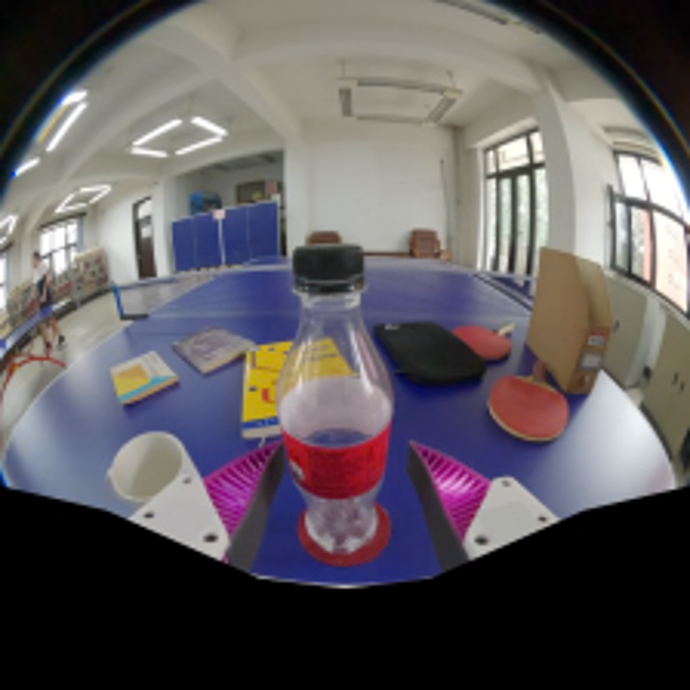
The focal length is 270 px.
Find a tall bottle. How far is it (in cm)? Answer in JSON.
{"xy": [334, 395], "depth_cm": 11.6}
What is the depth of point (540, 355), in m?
0.501
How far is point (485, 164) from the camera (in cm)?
410.2
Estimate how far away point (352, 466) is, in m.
0.122
